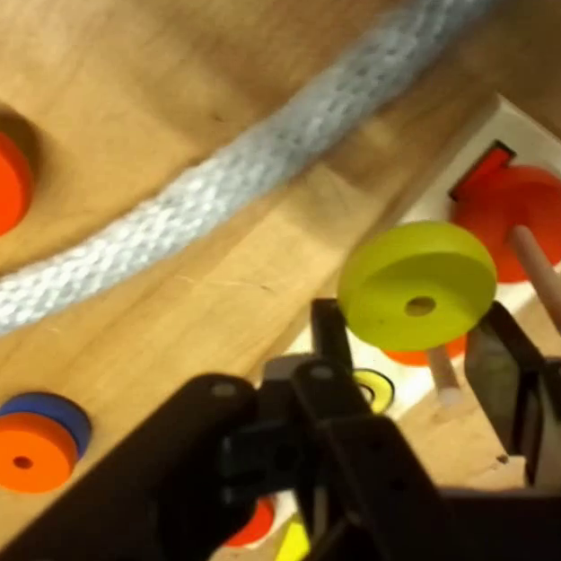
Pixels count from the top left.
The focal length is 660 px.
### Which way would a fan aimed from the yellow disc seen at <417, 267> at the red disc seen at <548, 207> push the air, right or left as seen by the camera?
right

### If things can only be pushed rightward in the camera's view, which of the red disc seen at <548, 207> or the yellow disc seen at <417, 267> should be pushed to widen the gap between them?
the red disc

